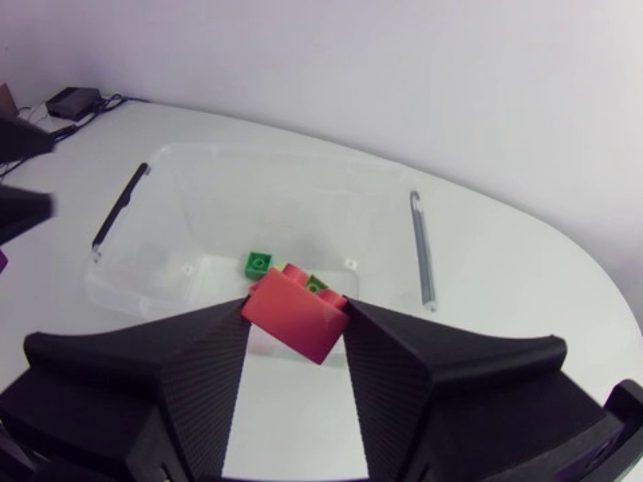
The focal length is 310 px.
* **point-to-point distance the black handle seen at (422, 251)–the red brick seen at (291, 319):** 188 millimetres
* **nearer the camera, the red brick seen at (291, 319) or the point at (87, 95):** the red brick seen at (291, 319)
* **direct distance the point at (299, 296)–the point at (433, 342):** 49 millimetres
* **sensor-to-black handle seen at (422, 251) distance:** 255 millimetres
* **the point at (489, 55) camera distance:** 360 millimetres
